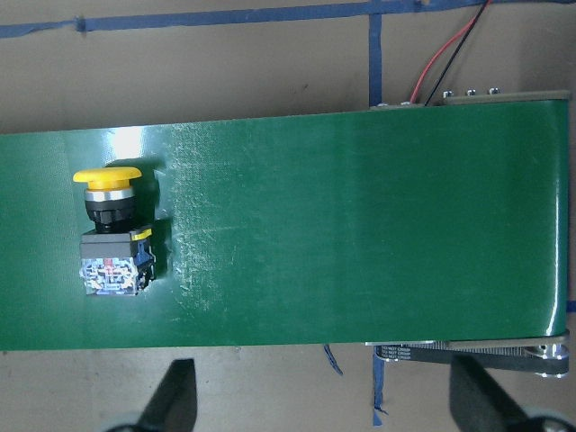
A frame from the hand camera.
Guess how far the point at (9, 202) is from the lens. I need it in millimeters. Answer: 287 millimeters
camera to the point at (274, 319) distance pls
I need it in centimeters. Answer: 28.0 centimeters
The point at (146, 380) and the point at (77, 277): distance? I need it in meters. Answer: 0.131 meters
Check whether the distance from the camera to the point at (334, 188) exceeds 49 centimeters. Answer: no
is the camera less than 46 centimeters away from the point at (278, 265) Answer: yes
